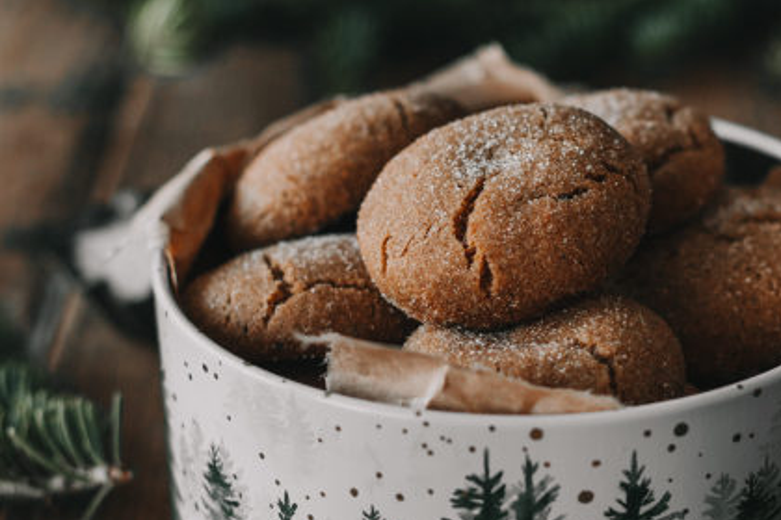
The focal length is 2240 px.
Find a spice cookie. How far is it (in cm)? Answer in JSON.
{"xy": [504, 216], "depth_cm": 48.2}
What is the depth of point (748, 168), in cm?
59.9
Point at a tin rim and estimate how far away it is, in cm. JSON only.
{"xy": [560, 418], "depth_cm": 46.4}
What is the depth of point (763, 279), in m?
0.519
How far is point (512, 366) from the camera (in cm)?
47.9
